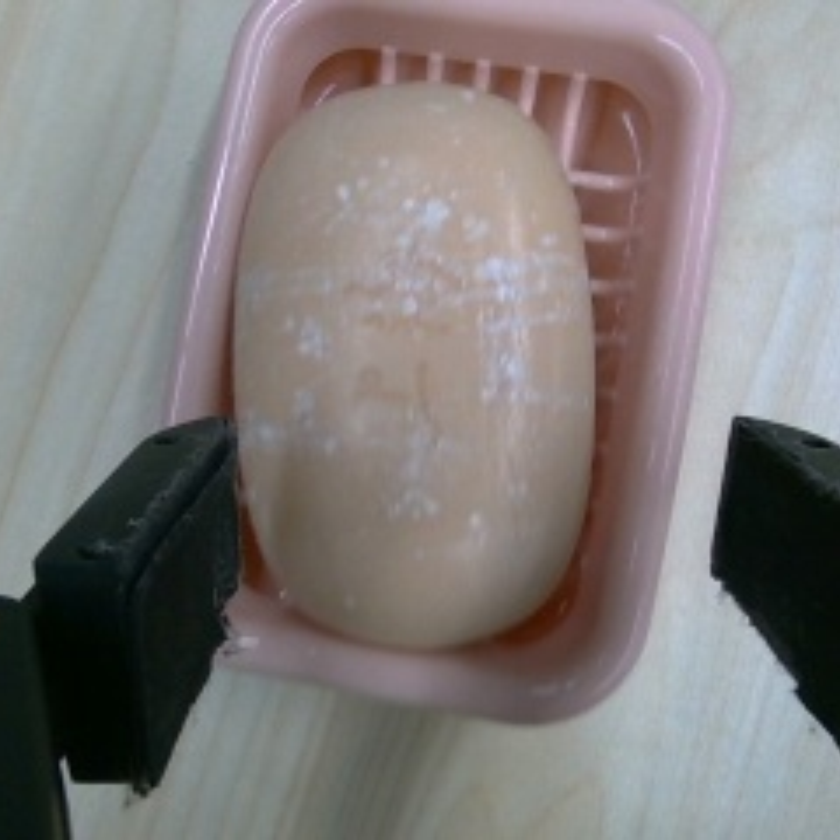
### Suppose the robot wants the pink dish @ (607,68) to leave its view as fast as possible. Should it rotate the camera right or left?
Left

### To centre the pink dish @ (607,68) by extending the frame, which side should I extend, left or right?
Right

